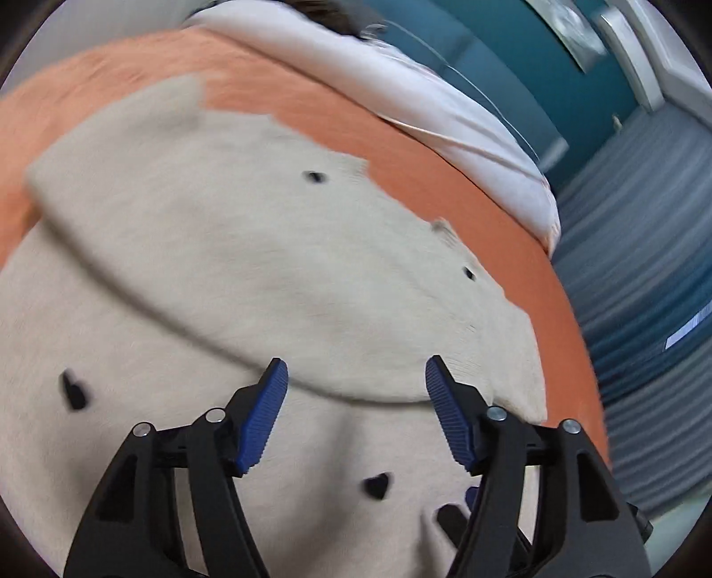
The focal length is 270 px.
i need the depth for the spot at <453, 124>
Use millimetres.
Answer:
655 mm
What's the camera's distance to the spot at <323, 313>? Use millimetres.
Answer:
161 mm
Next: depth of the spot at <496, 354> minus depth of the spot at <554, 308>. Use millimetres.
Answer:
-401 mm
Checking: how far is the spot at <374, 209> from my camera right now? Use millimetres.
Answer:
270 mm
